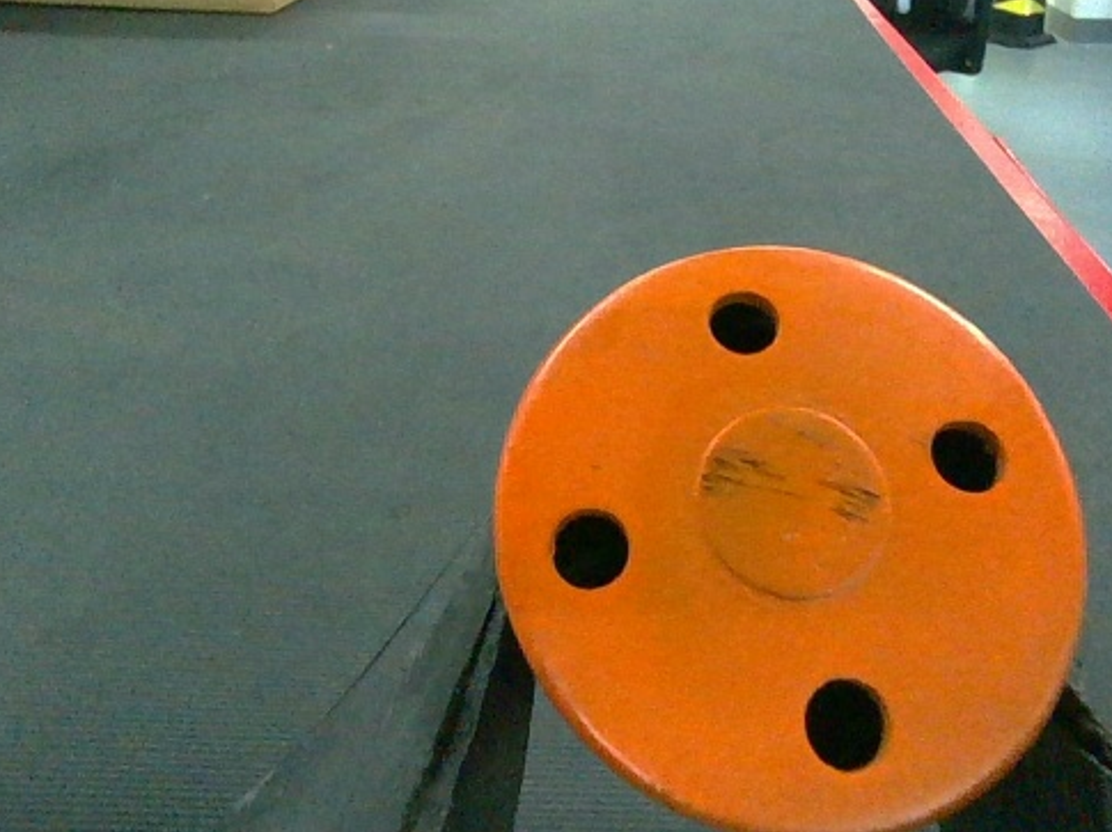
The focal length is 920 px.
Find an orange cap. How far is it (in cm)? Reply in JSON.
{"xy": [792, 526], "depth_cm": 6.8}
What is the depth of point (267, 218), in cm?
65.5
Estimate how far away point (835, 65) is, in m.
1.02
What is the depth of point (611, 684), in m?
0.07
